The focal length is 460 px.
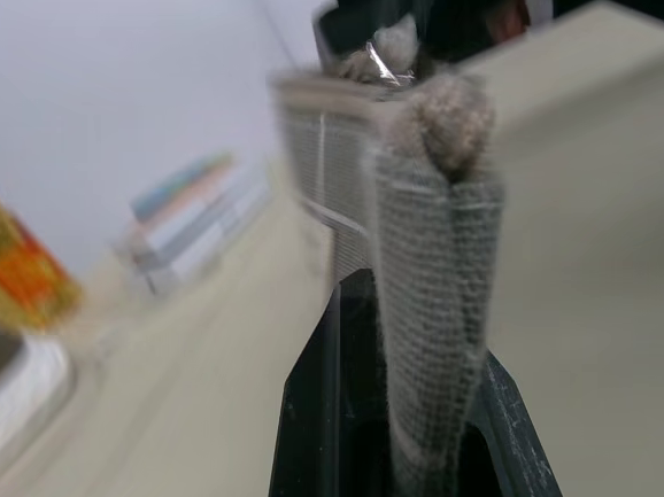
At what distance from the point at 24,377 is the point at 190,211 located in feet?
0.659

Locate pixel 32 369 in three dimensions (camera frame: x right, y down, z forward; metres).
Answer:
(-0.212, 0.086, 0.321)

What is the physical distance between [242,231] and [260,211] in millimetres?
40

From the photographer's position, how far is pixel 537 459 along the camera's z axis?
0.058m

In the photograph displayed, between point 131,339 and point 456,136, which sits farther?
point 131,339

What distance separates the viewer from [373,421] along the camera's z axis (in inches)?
2.38

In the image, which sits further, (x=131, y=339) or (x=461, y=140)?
(x=131, y=339)

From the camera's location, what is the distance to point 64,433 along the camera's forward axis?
11.63 inches

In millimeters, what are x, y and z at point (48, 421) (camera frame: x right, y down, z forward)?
(-198, 121, 317)

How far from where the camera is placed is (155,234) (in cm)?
43.0

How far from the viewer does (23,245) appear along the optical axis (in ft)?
1.627

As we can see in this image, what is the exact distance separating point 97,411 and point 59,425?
0.033m

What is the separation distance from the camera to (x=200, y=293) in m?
0.383

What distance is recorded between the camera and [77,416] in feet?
1.005

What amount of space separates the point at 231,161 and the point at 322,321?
0.474 metres

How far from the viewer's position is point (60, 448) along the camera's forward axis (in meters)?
0.283

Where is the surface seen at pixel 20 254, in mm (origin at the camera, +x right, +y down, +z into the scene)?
(-337, 6, 490)

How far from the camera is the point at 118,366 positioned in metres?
0.342
